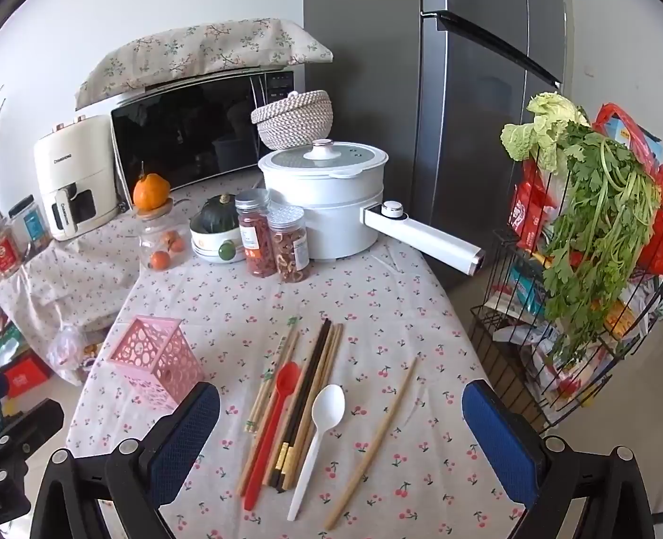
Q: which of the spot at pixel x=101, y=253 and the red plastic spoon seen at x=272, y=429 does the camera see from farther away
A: Looks like the spot at pixel x=101, y=253.
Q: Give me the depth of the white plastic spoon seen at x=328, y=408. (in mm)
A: The camera is 300mm from the white plastic spoon seen at x=328, y=408.
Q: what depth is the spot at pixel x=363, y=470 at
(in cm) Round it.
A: Depth: 24cm.
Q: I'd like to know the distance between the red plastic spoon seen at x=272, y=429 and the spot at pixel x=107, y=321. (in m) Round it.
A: Straight line: 0.64m.
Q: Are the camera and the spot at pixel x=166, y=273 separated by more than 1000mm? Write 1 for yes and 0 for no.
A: 0
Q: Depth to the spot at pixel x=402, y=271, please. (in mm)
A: That's 508mm.
